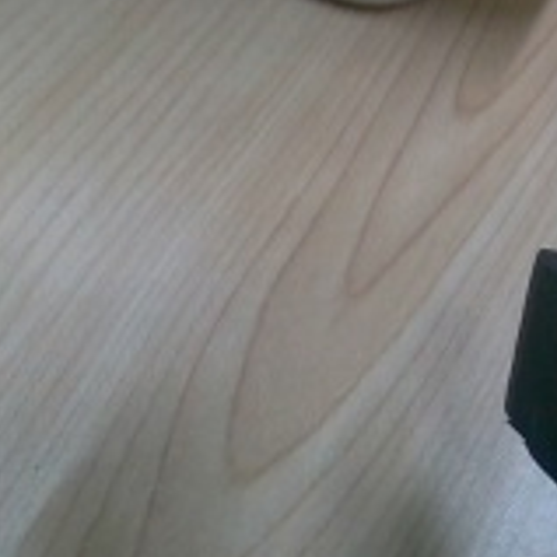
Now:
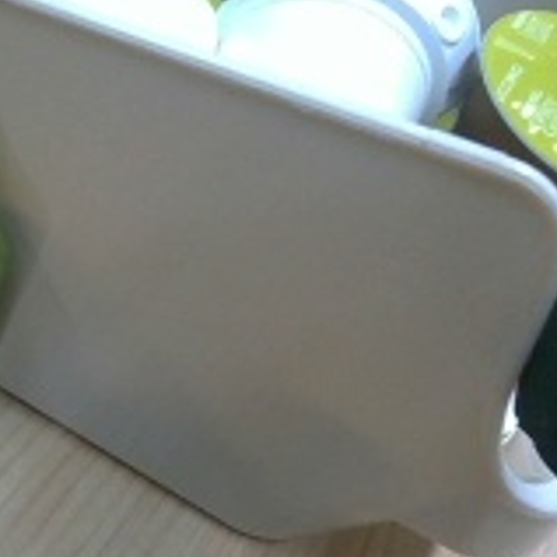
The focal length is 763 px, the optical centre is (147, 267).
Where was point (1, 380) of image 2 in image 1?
out of view
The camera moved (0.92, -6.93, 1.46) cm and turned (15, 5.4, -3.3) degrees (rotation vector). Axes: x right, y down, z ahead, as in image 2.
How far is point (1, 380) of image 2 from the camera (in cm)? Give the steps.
In image 1: out of view, so can't triangulate
Depth ≈ 18.8 cm
